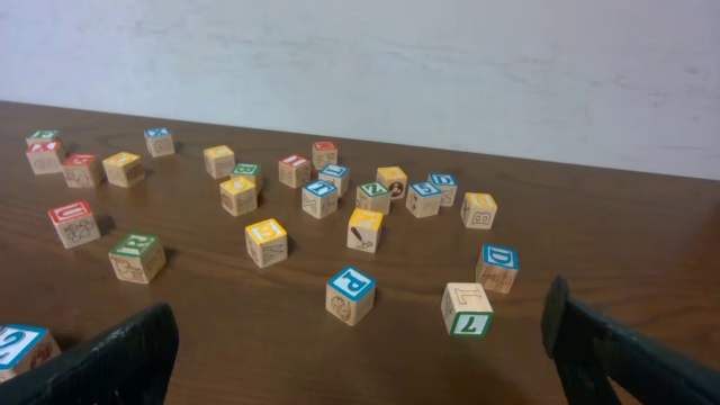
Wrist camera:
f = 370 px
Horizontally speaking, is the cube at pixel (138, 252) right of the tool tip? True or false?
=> false
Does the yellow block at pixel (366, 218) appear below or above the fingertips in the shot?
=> above
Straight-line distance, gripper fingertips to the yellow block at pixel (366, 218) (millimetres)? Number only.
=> 277
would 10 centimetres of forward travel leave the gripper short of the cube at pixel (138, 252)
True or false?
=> true
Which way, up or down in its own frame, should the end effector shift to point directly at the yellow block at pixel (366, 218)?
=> down
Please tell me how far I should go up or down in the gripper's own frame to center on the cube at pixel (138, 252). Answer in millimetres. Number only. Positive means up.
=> -95
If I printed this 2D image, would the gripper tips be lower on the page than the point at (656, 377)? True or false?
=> false
